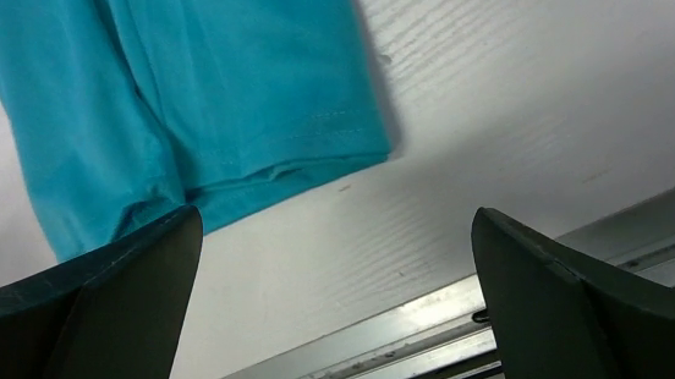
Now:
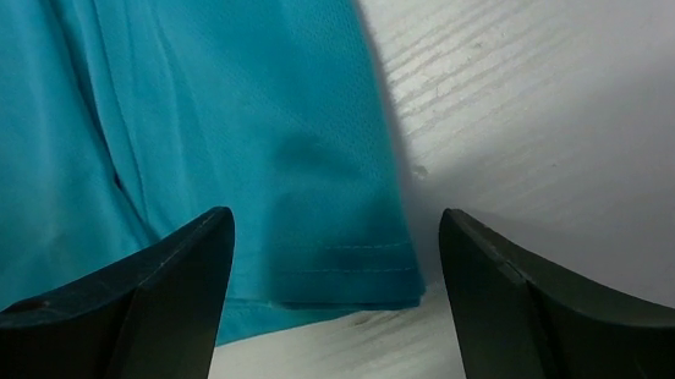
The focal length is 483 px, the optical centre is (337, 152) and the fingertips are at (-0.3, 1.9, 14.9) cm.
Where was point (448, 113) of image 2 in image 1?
[404, 9]
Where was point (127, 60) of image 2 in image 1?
out of view
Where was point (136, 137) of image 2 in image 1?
[152, 53]
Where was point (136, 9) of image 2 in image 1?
out of view
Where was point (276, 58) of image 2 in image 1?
out of view
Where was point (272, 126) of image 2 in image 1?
[264, 29]
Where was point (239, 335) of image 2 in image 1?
[246, 211]
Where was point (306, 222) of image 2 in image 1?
[294, 99]
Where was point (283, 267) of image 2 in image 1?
[277, 137]
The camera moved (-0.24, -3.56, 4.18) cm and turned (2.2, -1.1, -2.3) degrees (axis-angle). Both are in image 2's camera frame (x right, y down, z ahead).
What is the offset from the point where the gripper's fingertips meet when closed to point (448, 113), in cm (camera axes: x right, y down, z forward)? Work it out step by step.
In image 1: (404, 9)
Lens distortion: small
With the camera's turn undone = (404, 9) rotated by (-2.2, 1.1, 2.3) degrees = (418, 32)
Shift in y = 32 - 113 = -81 px
Pixels from centre = 32 - 152 = -120 px
Depth = (focal length * move down - pixels from centre * move ahead) / shift = (483 * (-3.56) - (-120) * 4.18) / (-81) = (-1719.48 - (-501.6)) / (-81) = -1217.88 / (-81) = 15.0 cm
Right of the camera = (x - centre x) * depth / focal length = (448 - 337) * 15.0 / 483 = 3.4 cm
Down from the camera = (y - centre y) * depth / focal length = (113 - 152) * 15.0 / 483 = -1.2 cm
Offset = (right, down, depth) - fingertips = (3.4, -1.2, 15.0) - (-0.3, 1.9, 14.9) = (3.7, -3.1, 0.1) cm
Is that point where the fingertips would close? no
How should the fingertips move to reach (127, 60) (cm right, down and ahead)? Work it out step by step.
In image 1: out of view, so can't triangulate
Depth by eye ≈ 18.8 cm
Right of the camera = (x - centre x) * depth / focal length = (127 - 337) * 18.8 / 483 = -8.2 cm
Down from the camera = (y - centre y) * depth / focal length = (60 - 152) * 18.8 / 483 = -3.6 cm
Offset = (right, down, depth) - fingertips = (-8.2, -3.6, 18.8) - (-0.3, 1.9, 14.9) = (-7.9, -5.5, 3.9) cm
Is that point where the fingertips would close? no
